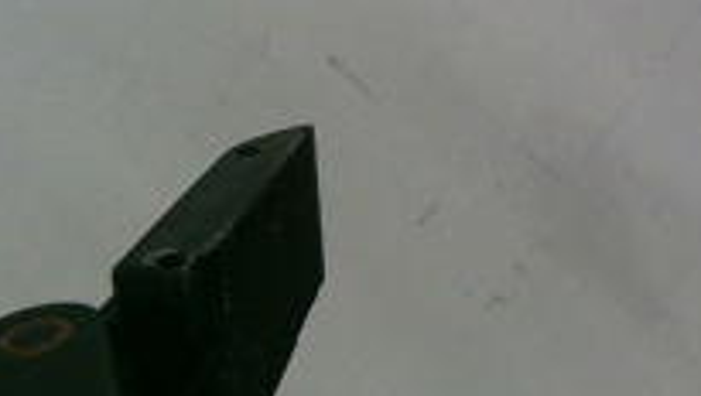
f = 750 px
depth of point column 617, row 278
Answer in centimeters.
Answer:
17.4 cm
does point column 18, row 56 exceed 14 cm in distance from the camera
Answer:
yes
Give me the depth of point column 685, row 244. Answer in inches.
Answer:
6.7 in
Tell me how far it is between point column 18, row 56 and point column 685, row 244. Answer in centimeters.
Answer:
17.6 cm
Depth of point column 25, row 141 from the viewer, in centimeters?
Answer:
21.0 cm
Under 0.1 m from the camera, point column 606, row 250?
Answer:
no
